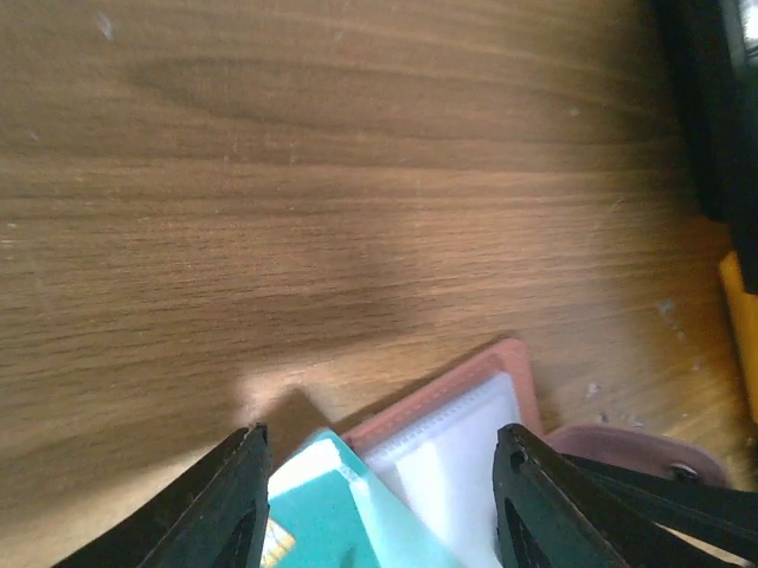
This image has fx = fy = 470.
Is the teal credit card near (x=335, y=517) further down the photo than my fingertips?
yes
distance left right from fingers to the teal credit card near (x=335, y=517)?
left: 0.010m
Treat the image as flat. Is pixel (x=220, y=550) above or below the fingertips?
below
